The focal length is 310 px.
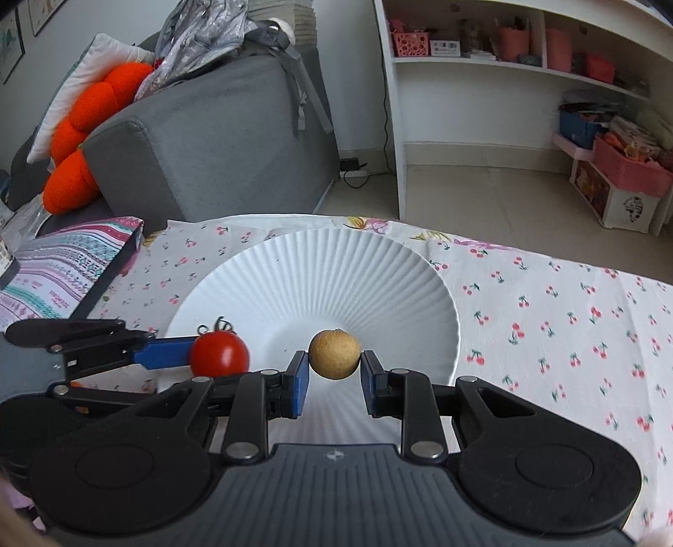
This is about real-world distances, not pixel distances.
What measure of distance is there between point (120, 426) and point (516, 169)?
1.355 m

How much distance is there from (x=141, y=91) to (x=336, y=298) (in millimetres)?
665

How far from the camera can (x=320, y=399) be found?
0.200m

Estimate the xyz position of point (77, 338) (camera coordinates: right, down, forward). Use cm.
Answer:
(-15.0, 3.1, 13.6)

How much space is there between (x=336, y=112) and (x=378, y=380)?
1154 mm

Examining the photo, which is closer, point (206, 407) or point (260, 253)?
point (206, 407)

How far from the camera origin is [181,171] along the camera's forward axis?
15.42 inches

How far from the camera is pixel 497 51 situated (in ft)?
2.189

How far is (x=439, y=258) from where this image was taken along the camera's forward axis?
28.0 cm

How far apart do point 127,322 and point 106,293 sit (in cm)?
9.8

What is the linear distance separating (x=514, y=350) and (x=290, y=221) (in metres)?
0.282

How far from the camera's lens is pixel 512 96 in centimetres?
86.0

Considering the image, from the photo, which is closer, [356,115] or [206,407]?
[206,407]

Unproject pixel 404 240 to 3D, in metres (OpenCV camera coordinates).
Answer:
(0.071, -0.046, 0.308)

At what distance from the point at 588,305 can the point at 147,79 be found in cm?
88.0

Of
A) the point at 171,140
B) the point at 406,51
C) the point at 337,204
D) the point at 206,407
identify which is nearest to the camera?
the point at 206,407

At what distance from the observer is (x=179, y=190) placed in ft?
1.296

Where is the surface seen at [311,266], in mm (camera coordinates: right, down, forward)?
(-19, -18, 270)

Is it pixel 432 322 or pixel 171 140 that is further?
pixel 171 140

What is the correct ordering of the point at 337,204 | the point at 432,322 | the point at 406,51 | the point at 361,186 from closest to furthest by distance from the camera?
the point at 432,322
the point at 406,51
the point at 337,204
the point at 361,186

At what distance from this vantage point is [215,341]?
6.53 inches

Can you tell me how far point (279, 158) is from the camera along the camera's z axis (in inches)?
26.30

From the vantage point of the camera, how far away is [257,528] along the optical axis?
0.119 feet
